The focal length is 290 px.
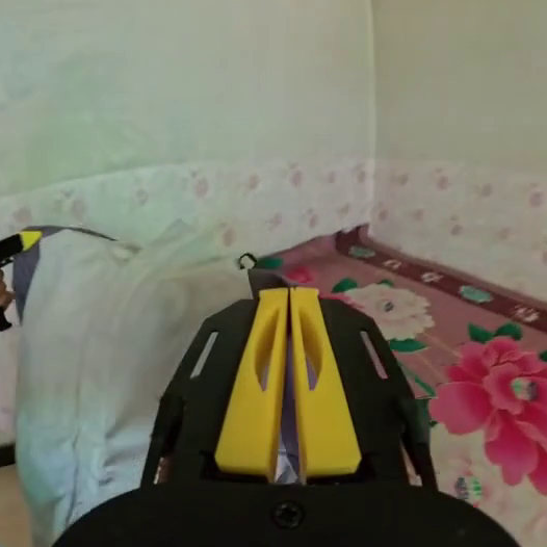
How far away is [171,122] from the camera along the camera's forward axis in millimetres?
1294

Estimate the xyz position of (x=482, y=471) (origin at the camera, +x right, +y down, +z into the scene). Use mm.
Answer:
(553, 519, 534)

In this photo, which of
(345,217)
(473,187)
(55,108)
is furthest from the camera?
(345,217)

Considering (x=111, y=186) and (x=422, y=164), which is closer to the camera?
(x=111, y=186)

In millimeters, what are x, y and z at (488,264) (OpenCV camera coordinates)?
(1352, -73, 1532)

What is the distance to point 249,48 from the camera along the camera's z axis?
133.5 centimetres

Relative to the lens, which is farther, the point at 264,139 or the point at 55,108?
the point at 264,139

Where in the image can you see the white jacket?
(94, 376)

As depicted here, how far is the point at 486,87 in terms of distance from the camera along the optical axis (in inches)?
48.16

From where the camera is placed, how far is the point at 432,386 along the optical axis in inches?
33.84

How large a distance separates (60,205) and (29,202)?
15.8 cm

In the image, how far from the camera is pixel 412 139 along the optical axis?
174.1 cm

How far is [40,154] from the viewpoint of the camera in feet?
3.349

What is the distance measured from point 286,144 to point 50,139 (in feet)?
4.145

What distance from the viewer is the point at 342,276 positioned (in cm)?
170.5

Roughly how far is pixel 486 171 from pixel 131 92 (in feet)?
6.463

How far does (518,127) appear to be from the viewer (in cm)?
115.6

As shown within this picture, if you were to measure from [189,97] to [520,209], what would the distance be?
75.18 inches
